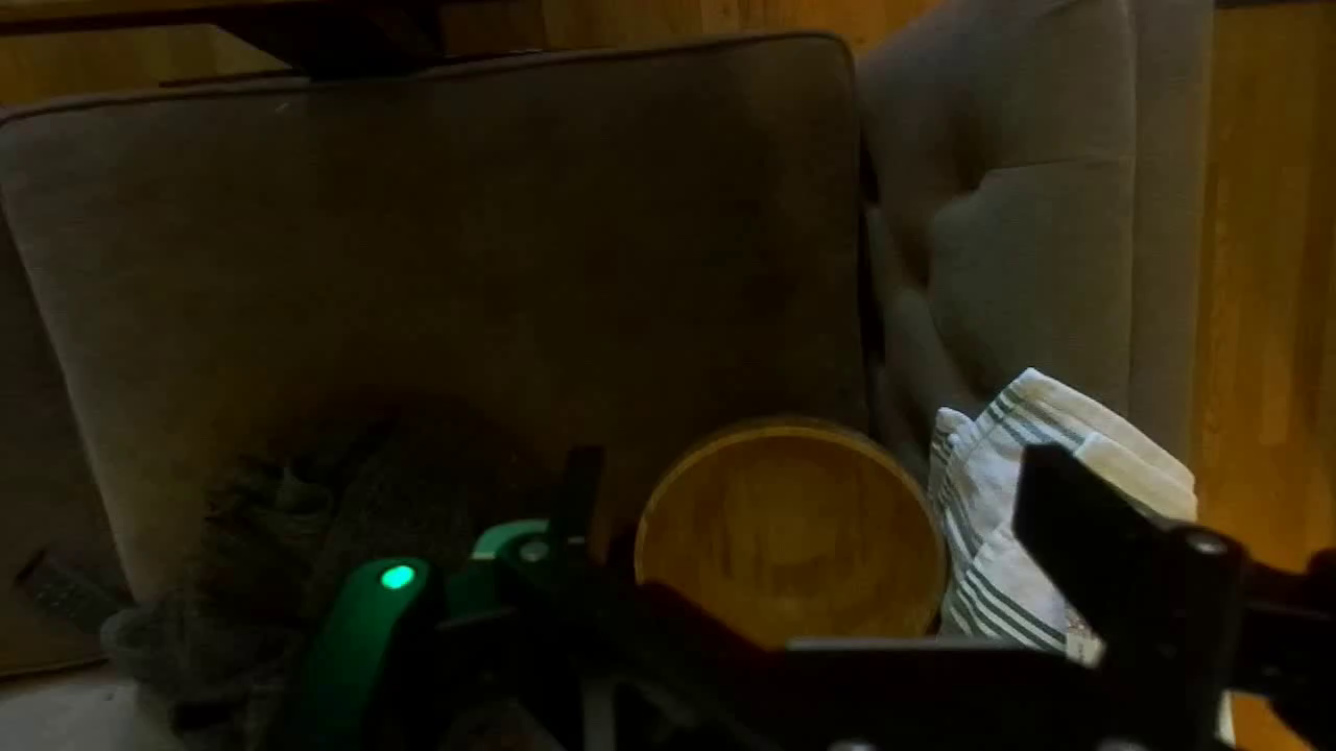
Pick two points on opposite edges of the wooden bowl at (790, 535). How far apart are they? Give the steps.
True size: about 26.3 cm
Opposite edges: (636, 544), (933, 520)
Apparent size = sqrt((933 - 636)^2 + (544 - 520)^2) = 298 px
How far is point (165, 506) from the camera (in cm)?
74.0
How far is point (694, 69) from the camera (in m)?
0.706
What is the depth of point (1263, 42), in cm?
118.1
